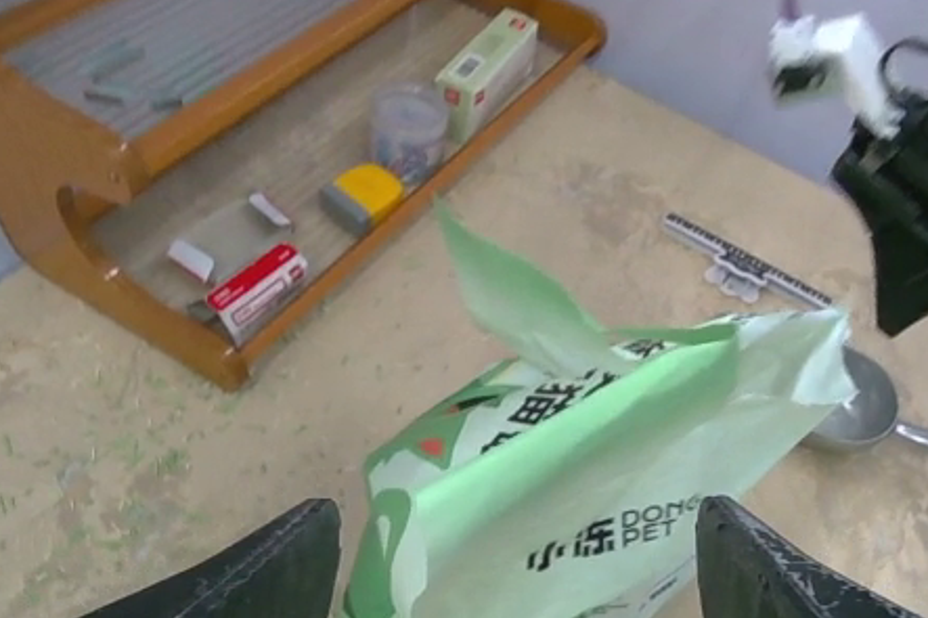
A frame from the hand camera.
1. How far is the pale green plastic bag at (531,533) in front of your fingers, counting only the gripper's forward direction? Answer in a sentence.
In the gripper's forward direction, the gap from the tips to the pale green plastic bag at (531,533) measures 5.3 centimetres.
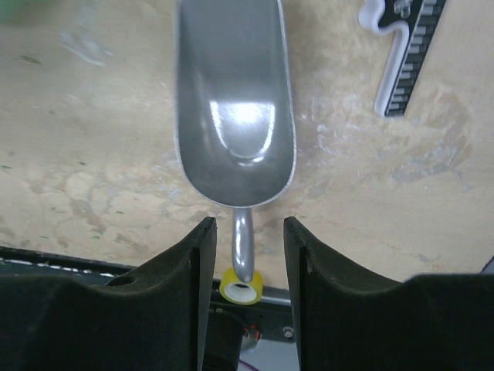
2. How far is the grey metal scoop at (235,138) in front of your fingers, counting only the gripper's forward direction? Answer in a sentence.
In the gripper's forward direction, the gap from the tips to the grey metal scoop at (235,138) measures 10.0 centimetres.
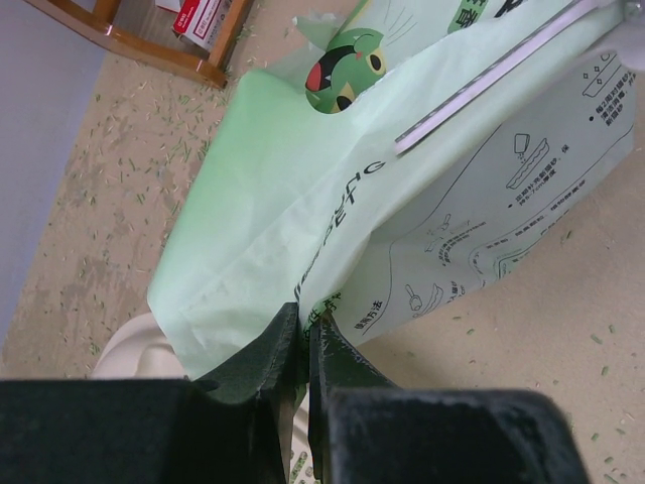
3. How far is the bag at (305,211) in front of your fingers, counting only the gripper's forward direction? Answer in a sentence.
In the gripper's forward direction, the gap from the tips to the bag at (305,211) measures 2.0 centimetres.
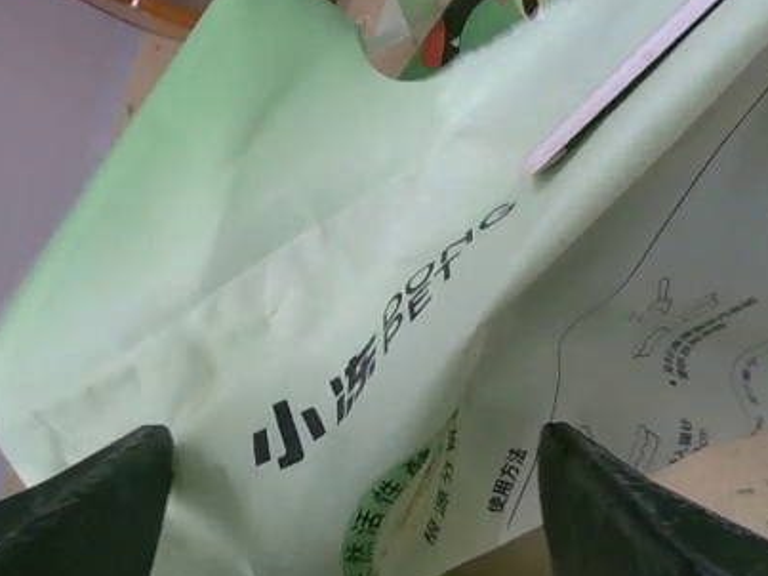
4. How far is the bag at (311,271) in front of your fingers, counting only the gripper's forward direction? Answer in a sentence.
In the gripper's forward direction, the gap from the tips to the bag at (311,271) measures 2.2 centimetres.
